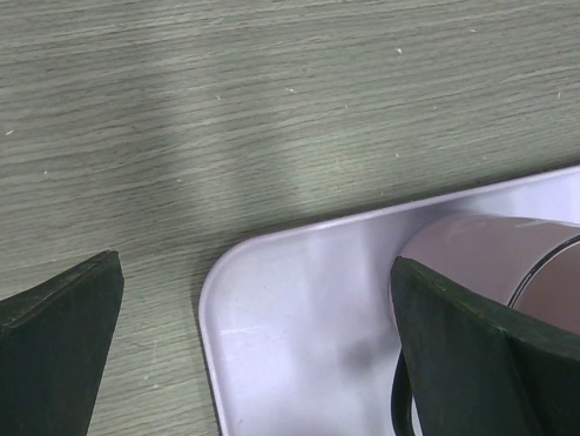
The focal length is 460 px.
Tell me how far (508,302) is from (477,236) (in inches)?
1.82

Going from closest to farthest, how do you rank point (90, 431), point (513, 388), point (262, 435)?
1. point (513, 388)
2. point (90, 431)
3. point (262, 435)

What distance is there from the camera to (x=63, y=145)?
0.195 m

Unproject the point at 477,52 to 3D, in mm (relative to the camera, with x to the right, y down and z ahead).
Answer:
(100, -88, 249)

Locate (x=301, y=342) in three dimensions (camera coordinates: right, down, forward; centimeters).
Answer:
(0.5, 6.4, 23.7)

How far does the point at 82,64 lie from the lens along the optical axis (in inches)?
7.63

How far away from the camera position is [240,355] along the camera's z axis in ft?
0.750

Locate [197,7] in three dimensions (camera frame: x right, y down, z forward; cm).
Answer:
(-4.2, -9.6, 20.5)

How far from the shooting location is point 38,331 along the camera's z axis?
0.294ft

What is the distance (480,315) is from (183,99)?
0.527ft

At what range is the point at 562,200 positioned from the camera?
27.4cm

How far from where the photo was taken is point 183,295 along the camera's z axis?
219mm

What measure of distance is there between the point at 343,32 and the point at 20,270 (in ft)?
0.616

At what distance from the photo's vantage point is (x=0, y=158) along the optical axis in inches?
7.43

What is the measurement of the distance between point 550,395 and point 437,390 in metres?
0.045

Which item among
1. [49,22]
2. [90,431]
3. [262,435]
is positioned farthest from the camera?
[262,435]

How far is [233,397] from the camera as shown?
0.755 ft

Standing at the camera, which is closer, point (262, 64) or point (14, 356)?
point (14, 356)

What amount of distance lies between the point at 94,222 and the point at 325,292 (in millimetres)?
118

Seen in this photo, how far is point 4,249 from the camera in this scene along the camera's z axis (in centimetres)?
19.3

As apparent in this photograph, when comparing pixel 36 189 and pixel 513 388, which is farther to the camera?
pixel 36 189

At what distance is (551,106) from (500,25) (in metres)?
0.055

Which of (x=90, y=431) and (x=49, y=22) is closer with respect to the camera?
(x=49, y=22)
